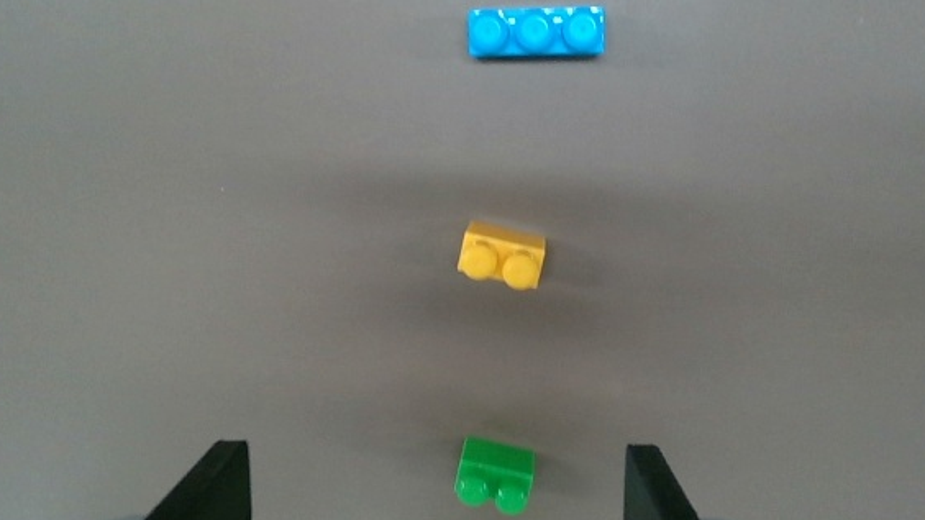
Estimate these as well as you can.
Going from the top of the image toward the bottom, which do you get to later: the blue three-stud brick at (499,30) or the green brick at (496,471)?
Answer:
the green brick
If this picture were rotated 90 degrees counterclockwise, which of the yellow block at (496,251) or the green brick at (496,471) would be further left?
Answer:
the yellow block
